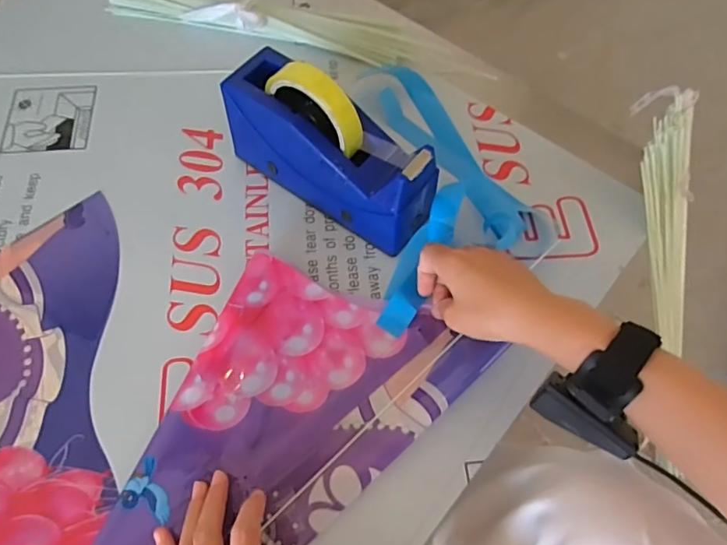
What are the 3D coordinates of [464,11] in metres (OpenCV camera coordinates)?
(0.285, -0.732, 1.498)

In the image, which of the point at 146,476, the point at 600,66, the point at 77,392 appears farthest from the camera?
the point at 600,66

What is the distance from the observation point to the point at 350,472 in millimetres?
389

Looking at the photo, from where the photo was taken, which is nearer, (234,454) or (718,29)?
(234,454)

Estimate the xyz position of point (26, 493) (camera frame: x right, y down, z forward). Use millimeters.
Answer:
(-260, 171, 384)

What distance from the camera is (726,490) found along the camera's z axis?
0.288 metres

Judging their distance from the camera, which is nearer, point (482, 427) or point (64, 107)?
point (482, 427)

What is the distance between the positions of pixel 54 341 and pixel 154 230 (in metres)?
0.134

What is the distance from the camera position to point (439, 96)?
23.24 inches

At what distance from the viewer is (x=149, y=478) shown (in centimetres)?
37.7

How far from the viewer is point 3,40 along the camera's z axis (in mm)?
641

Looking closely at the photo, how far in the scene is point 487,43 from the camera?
1463 mm

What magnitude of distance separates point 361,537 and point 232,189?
34.7 cm

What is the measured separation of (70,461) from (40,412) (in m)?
0.051

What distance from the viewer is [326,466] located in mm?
394

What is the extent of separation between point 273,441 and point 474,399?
0.545ft

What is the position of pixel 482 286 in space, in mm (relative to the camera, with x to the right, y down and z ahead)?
(85, 11, 367)

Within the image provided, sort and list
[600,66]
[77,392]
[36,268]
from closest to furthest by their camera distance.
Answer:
[77,392] → [36,268] → [600,66]

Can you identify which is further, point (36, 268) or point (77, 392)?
point (36, 268)

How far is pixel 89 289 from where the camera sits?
464mm

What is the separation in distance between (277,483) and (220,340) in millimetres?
123

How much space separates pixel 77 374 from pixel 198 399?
4.54 inches

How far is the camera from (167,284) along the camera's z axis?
472 millimetres
